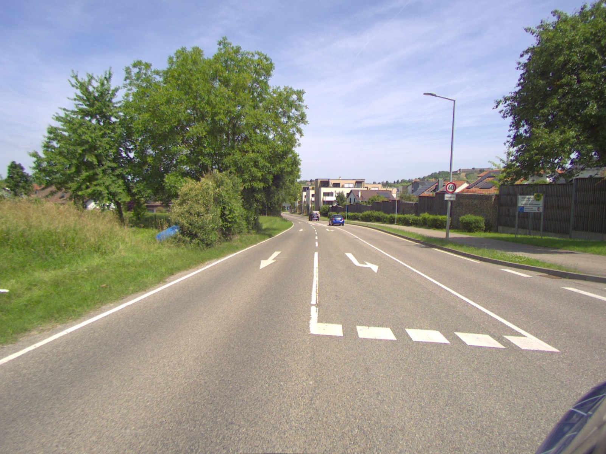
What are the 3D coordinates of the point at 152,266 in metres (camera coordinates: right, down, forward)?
(-3.49, 0.88, 8.54)

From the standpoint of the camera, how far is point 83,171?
65.5 ft

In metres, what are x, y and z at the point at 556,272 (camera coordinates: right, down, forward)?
(7.08, 1.21, 11.02)

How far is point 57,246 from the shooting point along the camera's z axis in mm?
7927

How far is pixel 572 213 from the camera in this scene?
2405cm

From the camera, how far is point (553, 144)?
14649 mm

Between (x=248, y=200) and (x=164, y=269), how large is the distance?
13059mm

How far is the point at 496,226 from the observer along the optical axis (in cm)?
2977

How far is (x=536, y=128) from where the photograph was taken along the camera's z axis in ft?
49.6

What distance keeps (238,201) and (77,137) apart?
31.8ft

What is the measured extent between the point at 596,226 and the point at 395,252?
14817 mm

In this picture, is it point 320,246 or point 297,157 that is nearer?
point 320,246

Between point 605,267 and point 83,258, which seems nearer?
point 83,258

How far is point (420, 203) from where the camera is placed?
153ft

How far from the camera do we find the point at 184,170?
76.4ft

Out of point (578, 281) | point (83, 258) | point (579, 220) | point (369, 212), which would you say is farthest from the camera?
point (369, 212)

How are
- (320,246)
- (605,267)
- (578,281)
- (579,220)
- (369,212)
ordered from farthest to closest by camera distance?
(369,212)
(579,220)
(320,246)
(605,267)
(578,281)

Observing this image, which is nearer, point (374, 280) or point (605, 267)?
point (374, 280)

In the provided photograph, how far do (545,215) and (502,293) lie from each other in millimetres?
17672

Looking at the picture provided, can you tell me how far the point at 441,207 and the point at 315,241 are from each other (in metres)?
30.3

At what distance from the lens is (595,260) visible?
12547 millimetres

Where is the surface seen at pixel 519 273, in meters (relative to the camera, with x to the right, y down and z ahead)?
(5.96, 1.23, 10.81)

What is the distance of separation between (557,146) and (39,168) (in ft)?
89.5
